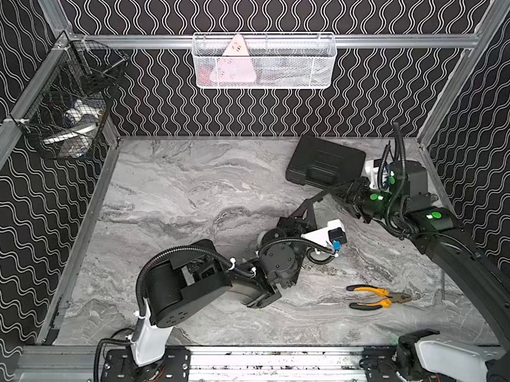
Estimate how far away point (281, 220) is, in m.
0.753
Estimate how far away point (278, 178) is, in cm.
111.5
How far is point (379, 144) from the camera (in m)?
1.230
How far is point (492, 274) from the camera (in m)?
0.475
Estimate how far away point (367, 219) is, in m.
0.736
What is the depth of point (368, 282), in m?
0.892
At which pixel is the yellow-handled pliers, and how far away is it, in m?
(389, 297), 0.863 m
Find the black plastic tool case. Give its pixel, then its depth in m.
(315, 162), 1.090 m
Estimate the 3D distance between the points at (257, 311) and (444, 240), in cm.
49.8
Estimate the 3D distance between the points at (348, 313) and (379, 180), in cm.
39.2
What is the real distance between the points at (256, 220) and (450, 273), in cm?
57.8
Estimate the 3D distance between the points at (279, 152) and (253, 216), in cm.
28.8
